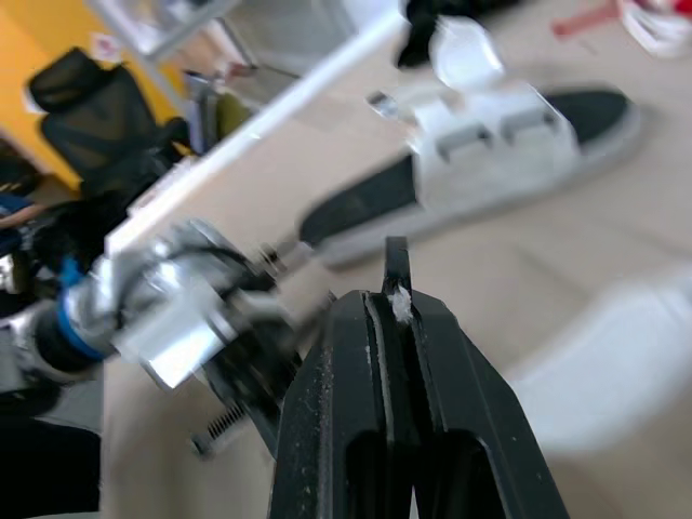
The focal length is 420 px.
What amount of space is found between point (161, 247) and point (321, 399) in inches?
9.49

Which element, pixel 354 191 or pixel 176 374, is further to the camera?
pixel 354 191

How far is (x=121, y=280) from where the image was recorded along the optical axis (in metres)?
0.27

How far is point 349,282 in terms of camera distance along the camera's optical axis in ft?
1.08

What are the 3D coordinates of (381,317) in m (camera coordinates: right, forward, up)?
(0.006, 0.076, -0.010)

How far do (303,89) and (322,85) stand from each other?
0.05 metres

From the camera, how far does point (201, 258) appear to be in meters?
0.24

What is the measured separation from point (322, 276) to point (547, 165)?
0.611 feet

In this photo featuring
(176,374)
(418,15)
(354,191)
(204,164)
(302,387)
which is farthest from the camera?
(204,164)

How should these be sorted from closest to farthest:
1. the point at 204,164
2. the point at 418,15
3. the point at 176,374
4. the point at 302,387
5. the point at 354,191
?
the point at 302,387, the point at 176,374, the point at 354,191, the point at 418,15, the point at 204,164

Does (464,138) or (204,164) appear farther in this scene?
(204,164)

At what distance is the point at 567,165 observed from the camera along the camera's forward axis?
0.27m

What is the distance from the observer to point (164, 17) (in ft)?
3.38

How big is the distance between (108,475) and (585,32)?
56.9 cm

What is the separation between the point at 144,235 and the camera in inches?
25.76

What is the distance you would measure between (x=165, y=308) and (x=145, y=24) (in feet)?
3.72

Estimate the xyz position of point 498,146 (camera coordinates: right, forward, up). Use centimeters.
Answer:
(9.7, 26.4, 7.2)

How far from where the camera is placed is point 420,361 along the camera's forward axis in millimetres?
65

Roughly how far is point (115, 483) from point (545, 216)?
1.203 feet

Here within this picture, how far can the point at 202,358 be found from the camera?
0.563ft

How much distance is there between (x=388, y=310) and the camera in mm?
78

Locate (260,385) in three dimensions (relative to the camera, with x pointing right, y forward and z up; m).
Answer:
(-0.043, 0.208, -0.062)

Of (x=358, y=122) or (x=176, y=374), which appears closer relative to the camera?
(x=176, y=374)
